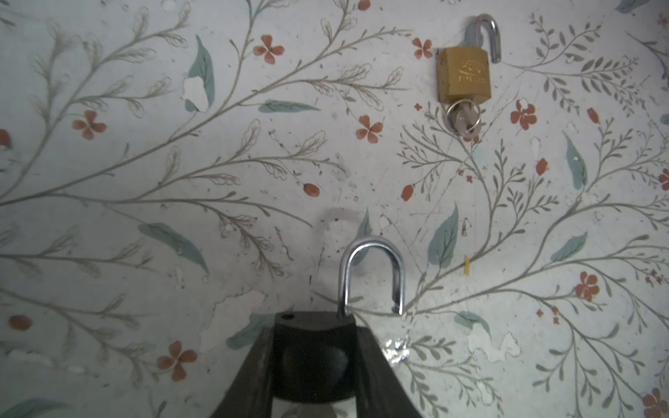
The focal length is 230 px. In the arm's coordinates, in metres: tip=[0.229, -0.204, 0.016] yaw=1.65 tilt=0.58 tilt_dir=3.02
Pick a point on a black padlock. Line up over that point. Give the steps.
Black padlock: at (313, 361)
Spot straight below the gripper: (312, 342)
Offset right in the picture ≈ -0.001 m
Offset up in the picture ≈ -0.001 m
Picture right, in the arm's axes = (cos(yaw), sin(yaw)) = (cos(1.65), sin(1.65)) = (-0.079, 0.997)
Picture up, in the arm's axes = (-sin(yaw), cos(yaw)) = (-0.997, -0.079)
Move = offset right · picture right + offset up · picture up = -0.001 · (-0.079, 0.997) + (-0.001) · (-0.997, -0.079) = (0.001, -0.001) m
Goal = tip + move = (0.229, -0.204) + (0.001, -0.001) = (0.230, -0.205) m
Distance to move = √(0.001² + (-0.001)²) = 0.001 m
Lined up already (within 0.02 m)? 0.001 < 0.02, so yes
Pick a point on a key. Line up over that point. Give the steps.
Key: at (464, 117)
Spot straight below the gripper: (312, 342)
Offset right in the picture ≈ 0.086 m
Offset up in the picture ≈ 0.098 m
Picture right, in the arm's axes = (cos(yaw), sin(yaw)) = (cos(1.65), sin(1.65)) = (-0.079, 0.997)
Picture up, in the arm's axes = (-sin(yaw), cos(yaw)) = (-0.997, -0.079)
Move = offset right · picture right + offset up · picture up = 0.086 · (-0.079, 0.997) + 0.098 · (-0.997, -0.079) = (-0.104, 0.078) m
Goal = tip + move = (0.229, -0.204) + (-0.104, 0.078) = (0.125, -0.126) m
Distance to move = √((-0.104)² + 0.078²) = 0.130 m
Lined up already (within 0.02 m)? 0.130 ≥ 0.02, so no
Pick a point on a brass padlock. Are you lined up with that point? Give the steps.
Brass padlock: at (464, 74)
Spot straight below the gripper: (312, 342)
Offset right in the picture ≈ 0.079 m
Offset up in the picture ≈ 0.116 m
Picture right, in the arm's axes = (cos(yaw), sin(yaw)) = (cos(1.65), sin(1.65)) = (-0.079, 0.997)
Picture up, in the arm's axes = (-sin(yaw), cos(yaw)) = (-0.997, -0.079)
Move = offset right · picture right + offset up · picture up = 0.079 · (-0.079, 0.997) + 0.116 · (-0.997, -0.079) = (-0.122, 0.070) m
Goal = tip + move = (0.229, -0.204) + (-0.122, 0.070) = (0.107, -0.134) m
Distance to move = √((-0.122)² + 0.070²) = 0.141 m
Lined up (within 0.02 m)? 0.141 ≥ 0.02, so no
